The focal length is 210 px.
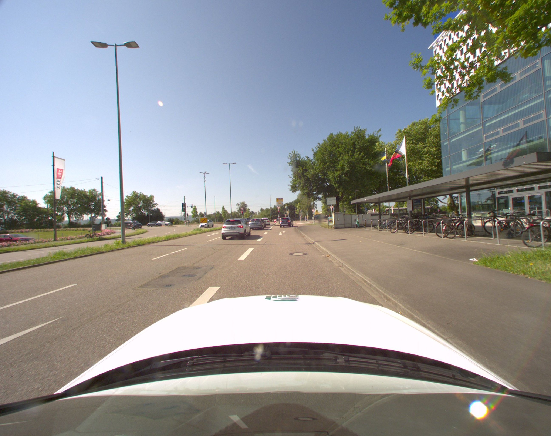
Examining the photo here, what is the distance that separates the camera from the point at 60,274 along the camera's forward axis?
607cm

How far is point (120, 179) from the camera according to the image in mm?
12478

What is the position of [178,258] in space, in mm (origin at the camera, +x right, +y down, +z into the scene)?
(-3977, 1632, 8130)

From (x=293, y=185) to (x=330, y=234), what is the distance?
13.6m

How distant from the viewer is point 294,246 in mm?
11005

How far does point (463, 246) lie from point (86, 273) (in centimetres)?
1243

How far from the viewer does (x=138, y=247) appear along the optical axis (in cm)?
1196

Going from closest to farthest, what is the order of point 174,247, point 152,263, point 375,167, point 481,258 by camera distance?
1. point 481,258
2. point 152,263
3. point 174,247
4. point 375,167

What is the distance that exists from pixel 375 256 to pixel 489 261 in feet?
8.91

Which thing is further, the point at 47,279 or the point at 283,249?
the point at 283,249

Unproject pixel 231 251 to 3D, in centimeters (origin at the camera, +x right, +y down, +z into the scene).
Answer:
(-225, 161, 977)

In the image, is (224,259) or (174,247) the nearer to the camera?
(224,259)

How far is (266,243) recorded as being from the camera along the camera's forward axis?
1265cm

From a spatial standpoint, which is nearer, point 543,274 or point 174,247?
point 543,274

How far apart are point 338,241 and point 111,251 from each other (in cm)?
1174

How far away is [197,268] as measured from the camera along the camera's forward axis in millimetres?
6640

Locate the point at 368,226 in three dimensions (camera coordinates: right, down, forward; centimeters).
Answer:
(912, 98, 2113)

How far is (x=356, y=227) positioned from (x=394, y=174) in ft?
83.9

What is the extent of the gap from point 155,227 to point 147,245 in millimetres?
53148

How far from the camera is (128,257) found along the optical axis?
8.75 metres

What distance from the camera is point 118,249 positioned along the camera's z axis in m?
10.9

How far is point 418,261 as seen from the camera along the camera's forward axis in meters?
5.86

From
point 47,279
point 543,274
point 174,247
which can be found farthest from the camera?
point 174,247
